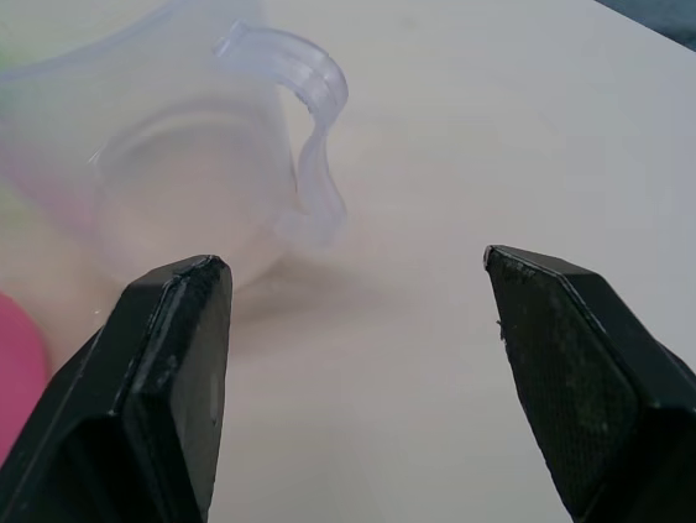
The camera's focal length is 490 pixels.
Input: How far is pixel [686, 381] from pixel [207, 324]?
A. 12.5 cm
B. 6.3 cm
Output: B.
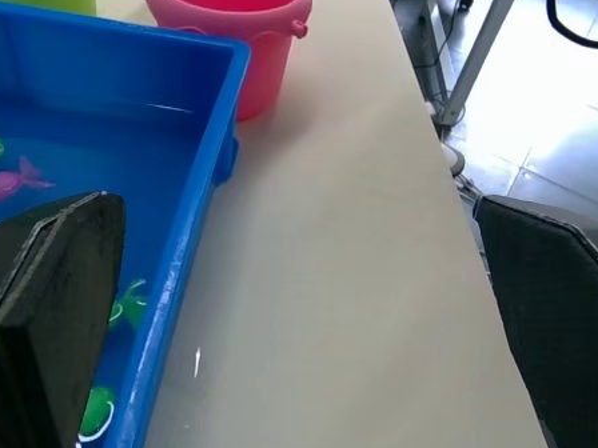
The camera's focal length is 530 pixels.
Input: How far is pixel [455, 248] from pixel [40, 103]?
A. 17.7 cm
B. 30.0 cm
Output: B.
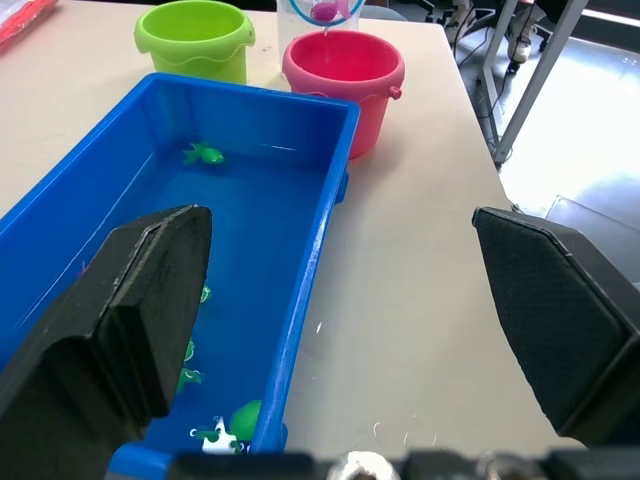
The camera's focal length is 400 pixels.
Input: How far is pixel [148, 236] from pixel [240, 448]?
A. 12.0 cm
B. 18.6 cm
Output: B.
